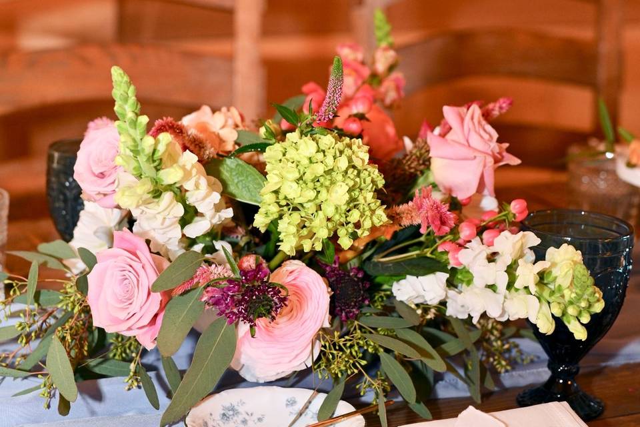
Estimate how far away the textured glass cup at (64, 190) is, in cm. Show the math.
Edges: (64, 139), (67, 242)
Physical size ≈ 13.3 cm
Apparent size = sqrt((67 - 64)^2 + (242 - 139)^2) = 103 px
Focal length ≈ 730 px
Distance from the camera = focal length * physical size / apparent size = 730 * 13.3 / 103 = 94.3 cm
